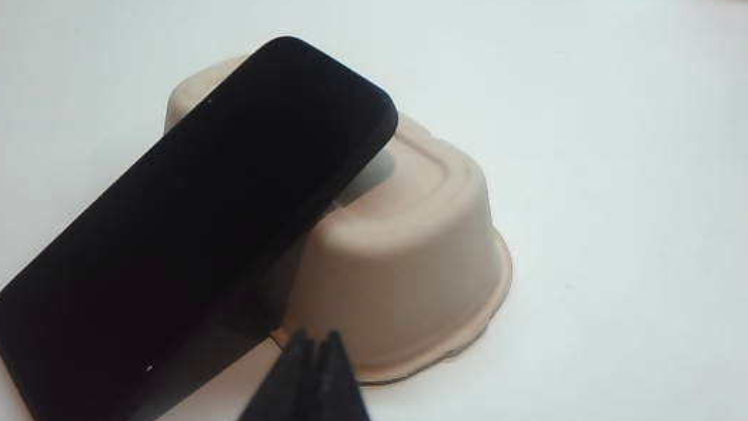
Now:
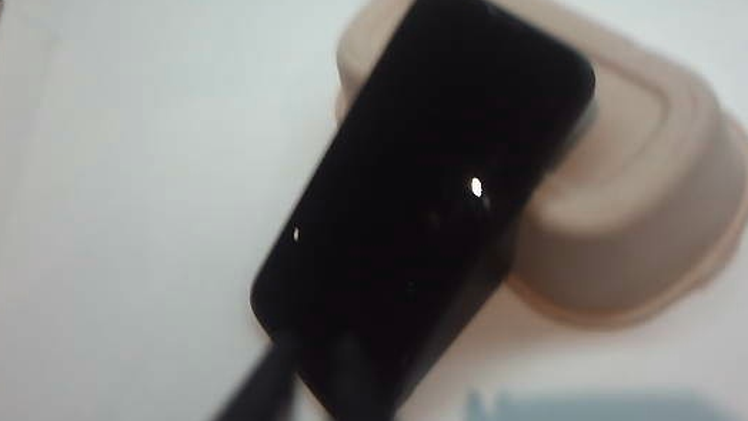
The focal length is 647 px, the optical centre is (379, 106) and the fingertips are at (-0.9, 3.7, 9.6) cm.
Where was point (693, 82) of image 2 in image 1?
[469, 161]
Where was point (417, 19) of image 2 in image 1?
[258, 60]
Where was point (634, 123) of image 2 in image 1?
[419, 181]
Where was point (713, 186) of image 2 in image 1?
[473, 253]
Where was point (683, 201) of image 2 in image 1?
[447, 250]
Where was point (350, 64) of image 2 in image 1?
[181, 102]
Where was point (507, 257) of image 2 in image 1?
[279, 308]
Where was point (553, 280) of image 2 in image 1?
[321, 317]
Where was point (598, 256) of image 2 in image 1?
[370, 285]
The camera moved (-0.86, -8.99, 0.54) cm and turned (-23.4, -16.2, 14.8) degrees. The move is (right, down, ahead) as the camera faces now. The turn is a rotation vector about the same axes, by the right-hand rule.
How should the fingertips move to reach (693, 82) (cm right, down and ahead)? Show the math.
Match in image 1: (469, 161)
Lens distortion: small
With the camera's turn undone = (469, 161) rotated by (23.4, 16.2, -14.8) degrees = (657, -174)
Parallax in y = -174 − 82 = -256 px
Pixels from centre = -174 − 106 = -280 px
Depth = (focal length × move down − pixels from centre × move ahead) ÷ parallax = (647 × (-8.99) − (-280) × 0.54) ÷ (-256) = (-5816.53 − (-151.2)) ÷ (-256) = -5665.33 ÷ (-256) = 22.1 cm
Right of the camera = (x − centre x) × depth ÷ focal length = (693 − 379) × 22.1 ÷ 647 = 10.7 cm
Down from the camera = (y − centre y) × depth ÷ focal length = (82 − 106) × 22.1 ÷ 647 = -0.8 cm
From the fingertips = (right, down, depth) − fingertips = (10.7, -0.8, 22.1) − (-0.9, 3.7, 9.6) = (11.6, -4.5, 12.5) cm
Is that point where the fingertips would close? no
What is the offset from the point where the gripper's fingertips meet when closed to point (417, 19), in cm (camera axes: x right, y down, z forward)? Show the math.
Match in image 1: (258, 60)
Lens distortion: small
With the camera's turn undone = (258, 60) rotated by (23.4, 16.2, -14.8) degrees = (394, -213)
Parallax in y = -213 − 19 = -232 px
Pixels from centre = -213 − 106 = -319 px
Depth = (focal length × move down − pixels from centre × move ahead) ÷ parallax = (647 × (-8.99) − (-319) × 0.54) ÷ (-232) = (-5816.53 − (-172.26)) ÷ (-232) = -5644.27 ÷ (-232) = 24.3 cm
Right of the camera = (x − centre x) × depth ÷ focal length = (417 − 379) × 24.3 ÷ 647 = 1.4 cm
Down from the camera = (y − centre y) × depth ÷ focal length = (19 − 106) × 24.3 ÷ 647 = -3.3 cm
From the fingertips = (right, down, depth) − fingertips = (1.4, -3.3, 24.3) − (-0.9, 3.7, 9.6) = (2.3, -7.0, 14.7) cm
Is that point where the fingertips would close? no
